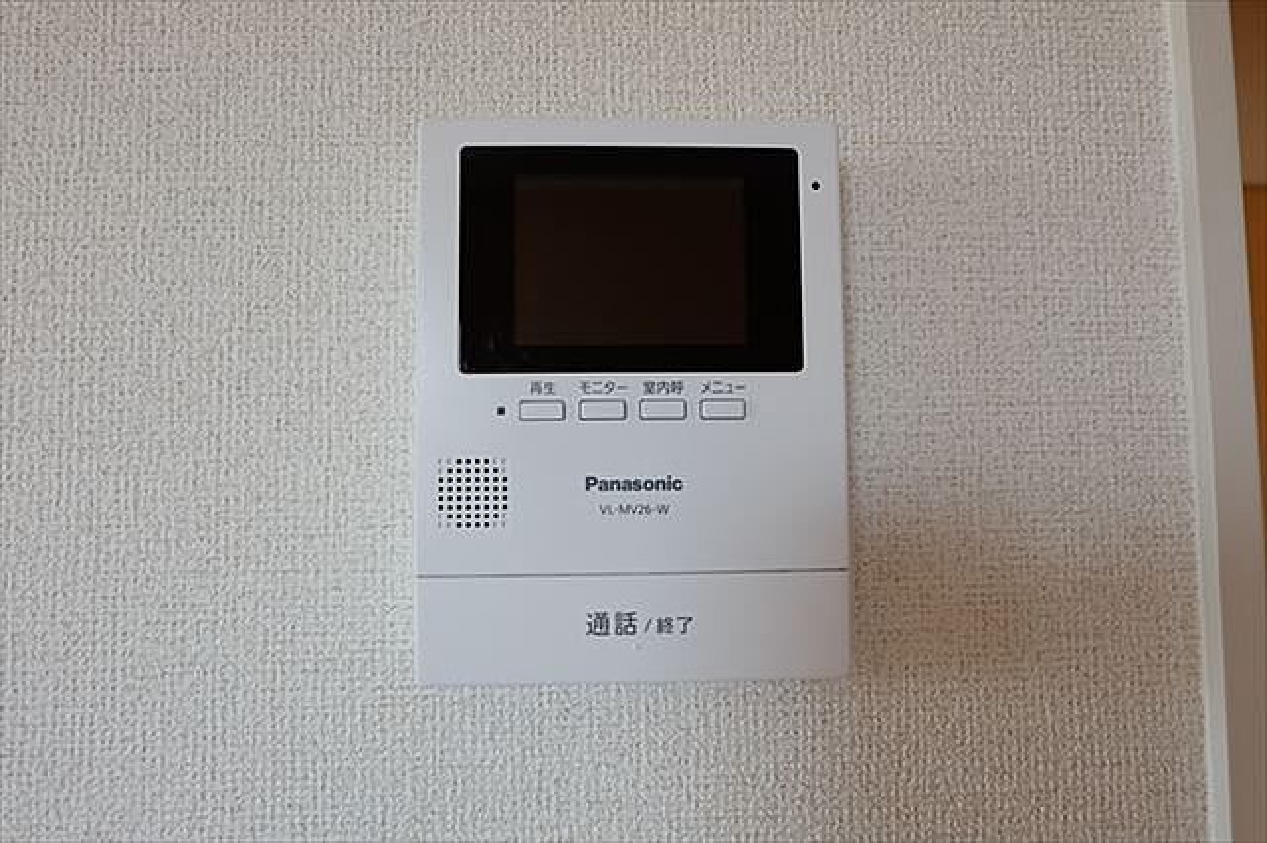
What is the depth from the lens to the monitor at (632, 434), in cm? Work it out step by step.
Edge pixels: (632, 121), (632, 680)
True size parallel to the image plane ≈ 17.8 cm
Size in pixels = 680 − 121 = 559 px
Focal length ≈ 840 px
Depth = focal length × true size ÷ size in pixels = 840 × 17.8 ÷ 559 = 26.7 cm
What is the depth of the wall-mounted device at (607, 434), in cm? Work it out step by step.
Edge pixels: (632, 121), (632, 680)
True size parallel to the image plane ≈ 17.8 cm
Size in pixels = 680 − 121 = 559 px
Depth = focal length × true size ÷ size in pixels = 840 × 17.8 ÷ 559 = 26.7 cm
